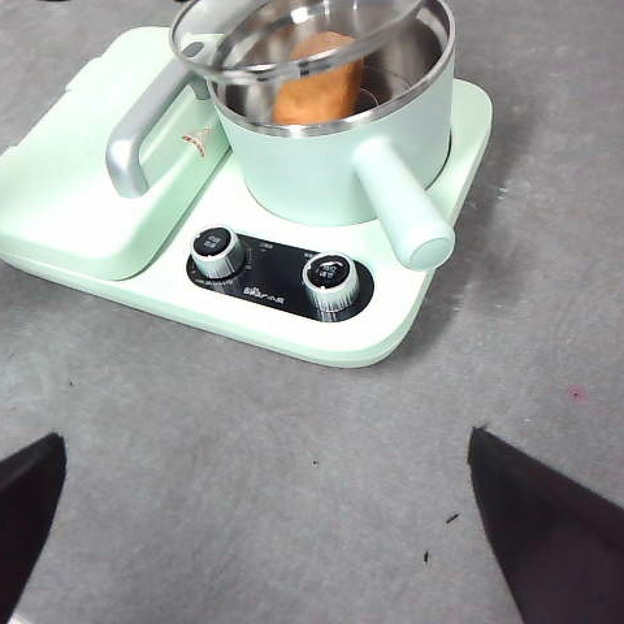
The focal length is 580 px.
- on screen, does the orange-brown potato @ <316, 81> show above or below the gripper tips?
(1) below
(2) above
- 2
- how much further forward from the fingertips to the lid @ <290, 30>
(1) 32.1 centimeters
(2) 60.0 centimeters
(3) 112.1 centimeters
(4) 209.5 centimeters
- 1
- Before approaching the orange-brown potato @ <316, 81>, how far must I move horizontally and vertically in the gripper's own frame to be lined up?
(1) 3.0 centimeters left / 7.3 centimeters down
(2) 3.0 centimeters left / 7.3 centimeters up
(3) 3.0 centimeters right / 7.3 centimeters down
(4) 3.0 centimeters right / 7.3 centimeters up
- 4
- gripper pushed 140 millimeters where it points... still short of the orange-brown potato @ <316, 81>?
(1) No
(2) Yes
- 2
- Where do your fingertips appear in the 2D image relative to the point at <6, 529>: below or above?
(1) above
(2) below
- 1
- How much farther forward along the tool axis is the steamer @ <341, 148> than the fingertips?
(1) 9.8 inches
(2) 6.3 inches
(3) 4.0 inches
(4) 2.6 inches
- 1
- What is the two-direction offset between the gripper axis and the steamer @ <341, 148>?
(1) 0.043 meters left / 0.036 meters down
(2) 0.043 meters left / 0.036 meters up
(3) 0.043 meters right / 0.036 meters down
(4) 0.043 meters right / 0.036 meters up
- 4
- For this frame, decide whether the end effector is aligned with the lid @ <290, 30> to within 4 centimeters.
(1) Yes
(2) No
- 2
